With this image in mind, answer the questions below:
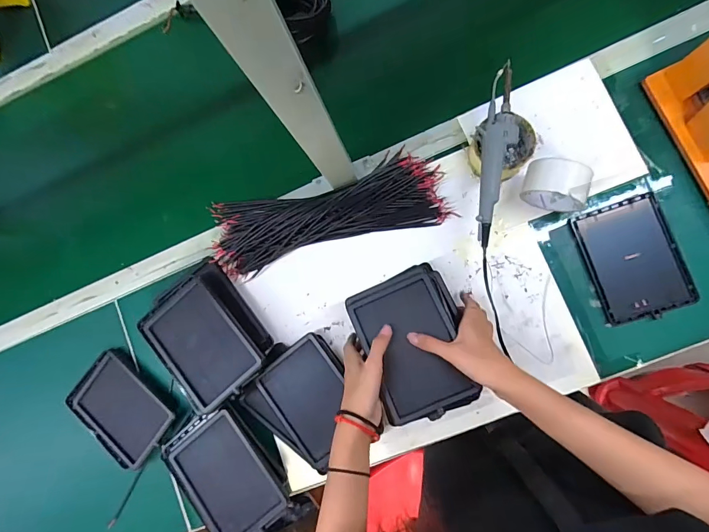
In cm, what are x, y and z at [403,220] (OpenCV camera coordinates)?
(7.5, -6.9, 57.3)

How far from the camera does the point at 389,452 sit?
0.553 m

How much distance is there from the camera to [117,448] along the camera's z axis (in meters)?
0.618

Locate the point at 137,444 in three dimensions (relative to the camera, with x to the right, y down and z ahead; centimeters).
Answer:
(-35.4, 29.2, 61.1)

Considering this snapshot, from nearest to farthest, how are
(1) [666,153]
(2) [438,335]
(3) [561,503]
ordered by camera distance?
(3) [561,503] → (2) [438,335] → (1) [666,153]

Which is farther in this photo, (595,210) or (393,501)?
(393,501)

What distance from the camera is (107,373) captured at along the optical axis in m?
0.627

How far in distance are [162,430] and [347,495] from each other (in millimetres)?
373

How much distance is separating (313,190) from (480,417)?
1.420ft

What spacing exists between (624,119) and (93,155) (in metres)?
1.259

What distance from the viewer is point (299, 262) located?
2.315 ft

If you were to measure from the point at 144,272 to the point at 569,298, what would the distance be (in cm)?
68.0

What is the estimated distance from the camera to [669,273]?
1.707 ft

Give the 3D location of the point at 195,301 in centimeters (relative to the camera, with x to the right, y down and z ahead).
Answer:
(-23.3, 5.2, 54.9)

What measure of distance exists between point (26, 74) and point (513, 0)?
89.8cm

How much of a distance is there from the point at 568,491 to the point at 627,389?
929 millimetres

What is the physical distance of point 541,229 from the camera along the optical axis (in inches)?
21.87

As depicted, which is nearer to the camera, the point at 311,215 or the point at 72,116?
the point at 311,215

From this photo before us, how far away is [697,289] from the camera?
511mm

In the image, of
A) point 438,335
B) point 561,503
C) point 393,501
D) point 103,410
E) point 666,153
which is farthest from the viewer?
point 393,501

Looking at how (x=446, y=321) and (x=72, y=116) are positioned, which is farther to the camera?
(x=72, y=116)

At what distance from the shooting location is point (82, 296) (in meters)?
0.664

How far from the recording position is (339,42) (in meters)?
0.673
